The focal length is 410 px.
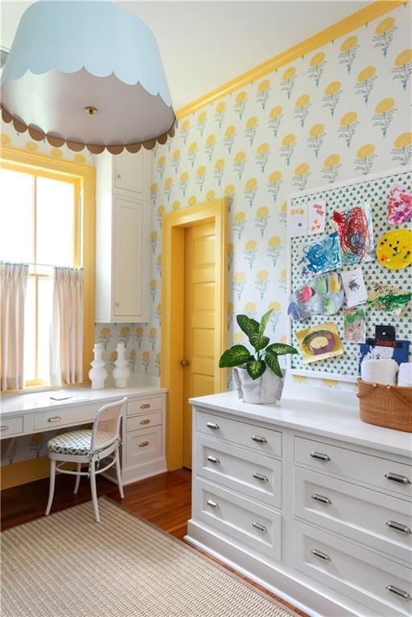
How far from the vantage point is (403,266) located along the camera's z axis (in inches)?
83.0

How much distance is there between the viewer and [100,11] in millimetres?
1423

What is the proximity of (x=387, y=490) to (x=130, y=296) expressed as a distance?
258 centimetres

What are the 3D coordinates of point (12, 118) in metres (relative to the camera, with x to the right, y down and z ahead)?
(-0.84, -0.83, 1.80)

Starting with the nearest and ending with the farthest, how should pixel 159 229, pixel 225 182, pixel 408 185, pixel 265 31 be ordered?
pixel 408 185
pixel 265 31
pixel 225 182
pixel 159 229

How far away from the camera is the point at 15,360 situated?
3.20 meters

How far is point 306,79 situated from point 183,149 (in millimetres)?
1256

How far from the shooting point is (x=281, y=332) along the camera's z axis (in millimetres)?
2705

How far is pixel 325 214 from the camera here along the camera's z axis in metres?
2.46

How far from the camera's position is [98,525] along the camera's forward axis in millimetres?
2686

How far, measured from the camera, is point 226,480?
2322mm

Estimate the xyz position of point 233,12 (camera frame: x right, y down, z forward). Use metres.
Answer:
(0.16, -1.69, 2.36)

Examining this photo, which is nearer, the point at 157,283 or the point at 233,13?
the point at 233,13

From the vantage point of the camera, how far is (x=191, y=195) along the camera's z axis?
345 centimetres

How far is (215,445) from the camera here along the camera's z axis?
2389 millimetres

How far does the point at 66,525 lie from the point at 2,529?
40cm

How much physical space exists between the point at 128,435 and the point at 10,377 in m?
1.02

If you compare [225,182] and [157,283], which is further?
[157,283]

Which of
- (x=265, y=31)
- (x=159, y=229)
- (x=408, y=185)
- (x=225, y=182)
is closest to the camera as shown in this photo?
(x=408, y=185)

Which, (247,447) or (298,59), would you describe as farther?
(298,59)

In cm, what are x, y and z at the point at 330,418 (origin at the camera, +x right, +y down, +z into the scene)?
(62, 55, 206)

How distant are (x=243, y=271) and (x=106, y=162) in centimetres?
164

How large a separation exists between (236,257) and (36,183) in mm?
1827
